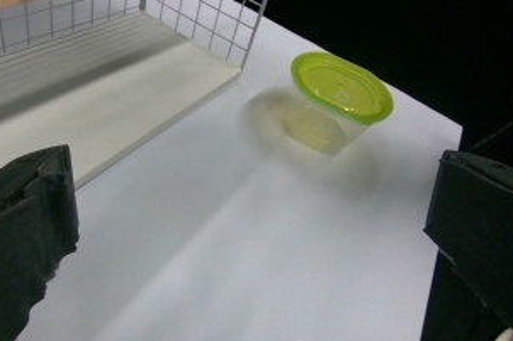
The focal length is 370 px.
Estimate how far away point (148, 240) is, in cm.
25.4
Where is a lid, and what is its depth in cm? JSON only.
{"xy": [333, 82], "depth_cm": 35.8}
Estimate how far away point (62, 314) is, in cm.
20.7
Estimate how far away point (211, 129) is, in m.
0.352
